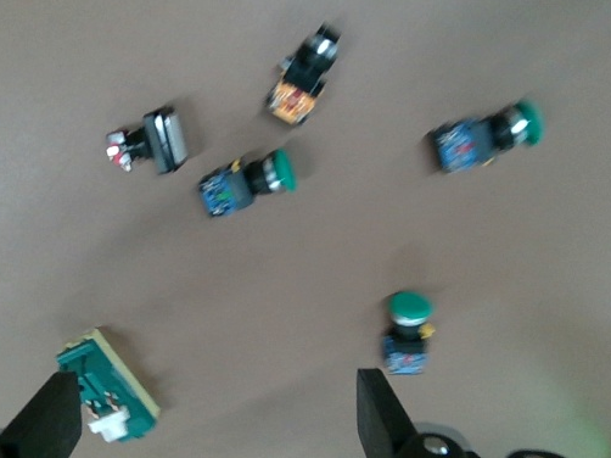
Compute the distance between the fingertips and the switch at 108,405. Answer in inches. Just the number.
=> 14.1
